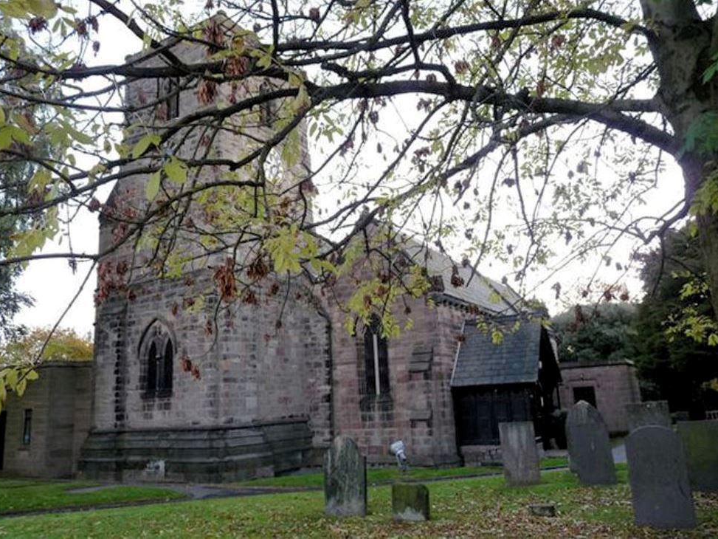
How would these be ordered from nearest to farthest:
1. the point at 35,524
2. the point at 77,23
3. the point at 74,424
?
the point at 77,23 < the point at 35,524 < the point at 74,424

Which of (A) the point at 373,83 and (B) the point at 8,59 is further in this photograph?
(A) the point at 373,83

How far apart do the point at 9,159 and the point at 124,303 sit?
1793 cm

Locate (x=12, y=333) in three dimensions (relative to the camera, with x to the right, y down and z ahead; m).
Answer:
(-11.84, 2.18, 20.66)

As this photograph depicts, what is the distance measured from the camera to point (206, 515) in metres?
9.77

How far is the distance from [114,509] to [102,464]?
8204mm

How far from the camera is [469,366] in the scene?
65.1 ft

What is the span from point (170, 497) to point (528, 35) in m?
12.7

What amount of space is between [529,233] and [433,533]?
4.04 m

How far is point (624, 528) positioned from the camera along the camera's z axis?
24.5 ft

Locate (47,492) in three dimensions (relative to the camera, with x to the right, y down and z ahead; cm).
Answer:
(-819, 587, 1588)

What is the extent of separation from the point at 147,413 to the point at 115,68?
55.8 feet

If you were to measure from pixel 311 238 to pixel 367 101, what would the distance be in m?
2.74

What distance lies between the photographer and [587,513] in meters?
8.41

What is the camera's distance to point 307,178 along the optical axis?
511cm

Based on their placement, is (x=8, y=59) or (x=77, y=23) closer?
(x=8, y=59)

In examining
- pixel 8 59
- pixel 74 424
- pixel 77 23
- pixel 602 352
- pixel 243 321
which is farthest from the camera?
pixel 602 352

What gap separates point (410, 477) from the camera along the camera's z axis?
1609 cm

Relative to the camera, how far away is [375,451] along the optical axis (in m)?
19.5

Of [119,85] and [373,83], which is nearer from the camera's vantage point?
[119,85]

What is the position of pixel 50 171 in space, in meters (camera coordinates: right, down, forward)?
(-1.80, -0.57, 3.53)

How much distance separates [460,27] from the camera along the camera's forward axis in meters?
5.45

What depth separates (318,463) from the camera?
1997 cm
